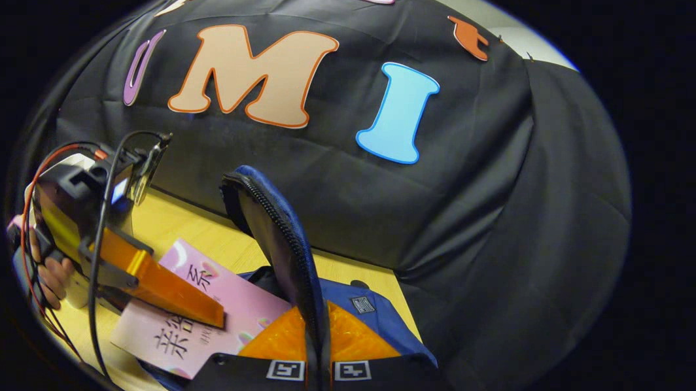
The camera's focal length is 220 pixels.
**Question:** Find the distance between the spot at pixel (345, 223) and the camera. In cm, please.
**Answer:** 54.2 cm

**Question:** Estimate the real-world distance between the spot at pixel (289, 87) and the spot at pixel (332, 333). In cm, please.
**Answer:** 49.9 cm

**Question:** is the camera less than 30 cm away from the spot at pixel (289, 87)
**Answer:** No

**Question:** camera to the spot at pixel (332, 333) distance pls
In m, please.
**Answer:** 0.086 m

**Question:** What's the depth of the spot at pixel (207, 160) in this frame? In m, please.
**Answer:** 0.445 m

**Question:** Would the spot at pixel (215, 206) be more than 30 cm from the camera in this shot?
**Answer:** Yes

